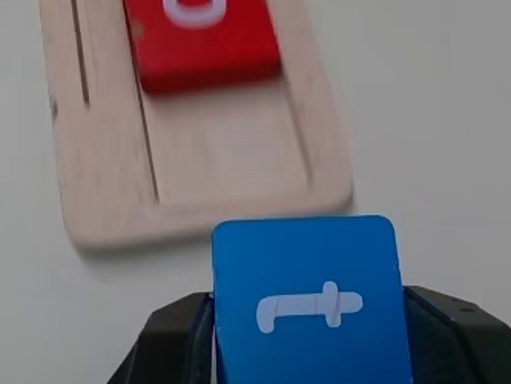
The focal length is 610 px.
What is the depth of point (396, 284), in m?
0.097
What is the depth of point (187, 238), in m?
0.129
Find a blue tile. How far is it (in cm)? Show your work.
Pixel: (307, 288)
Edge pixels: (215, 317), (402, 308)
Size in the image = √((402 - 215)² + (317 - 308)²) = 187 px
Actual size ≈ 3.0 cm
Depth = focal length · actual size / size in the image = 610 · 3.0 / 187 = 9.8 cm
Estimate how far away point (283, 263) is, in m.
0.098
